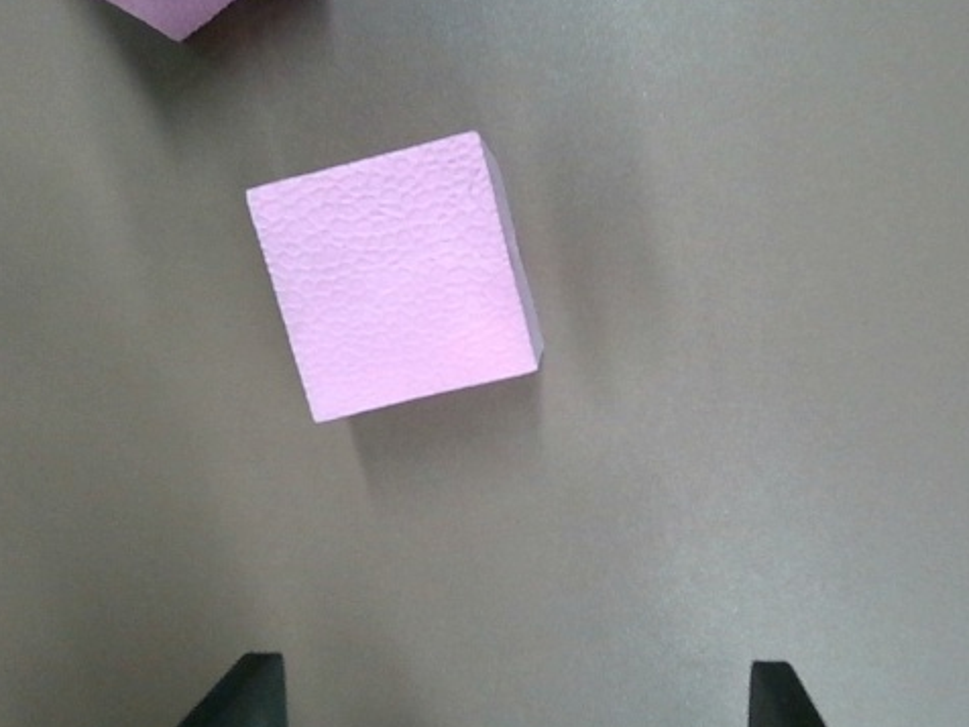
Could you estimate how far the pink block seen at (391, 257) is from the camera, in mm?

193 mm.

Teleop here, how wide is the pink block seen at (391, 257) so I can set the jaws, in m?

0.060 m.

